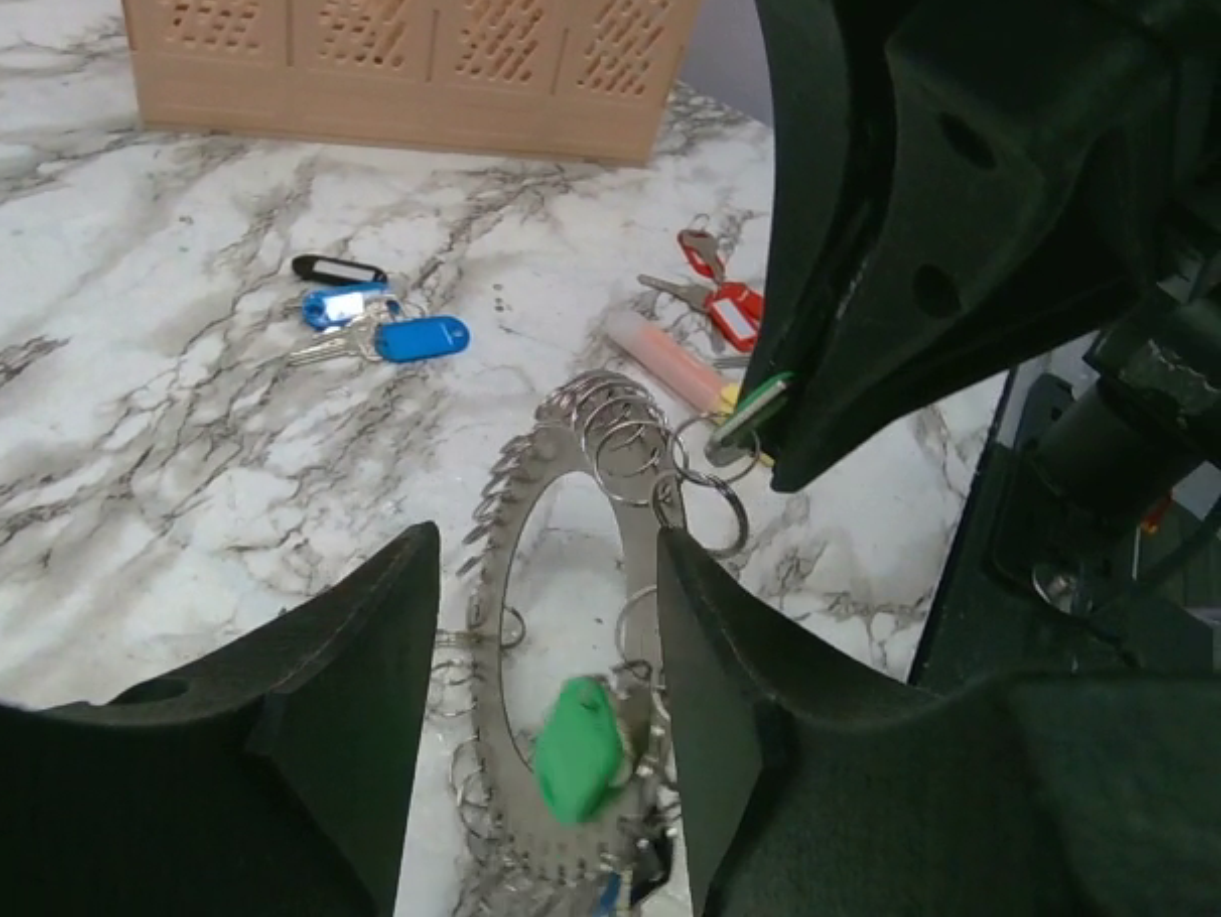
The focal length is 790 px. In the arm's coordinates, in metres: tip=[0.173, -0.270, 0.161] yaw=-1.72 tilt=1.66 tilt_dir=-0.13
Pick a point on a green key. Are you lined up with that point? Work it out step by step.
Green key: pixel (579, 756)
Where the gripper would land, going straight down: (451, 821)
Error right in the image ~ 0.019 m
Error up in the image ~ -0.016 m (as if seen from straight overhead; perspective puts the point's pixel above the landing spot)
Image right, in the arm's axes = (cos(yaw), sin(yaw)) = (cos(-1.72), sin(-1.72)) = (-0.149, -0.989)
Image up, in the arm's axes = (-sin(yaw), cos(yaw)) = (0.989, -0.149)
Move = error right * image right + error up * image up = 0.019 * (-0.149, -0.989) + (-0.016) * (0.989, -0.149) = (-0.019, -0.016) m
New position = tip + move = (0.173, -0.270) + (-0.019, -0.016) = (0.154, -0.286) m
Distance to move = sqrt((-0.019)**2 + (-0.016)**2) = 0.025 m
Lined up (within 0.02 m)? 0.025 >= 0.02, so no
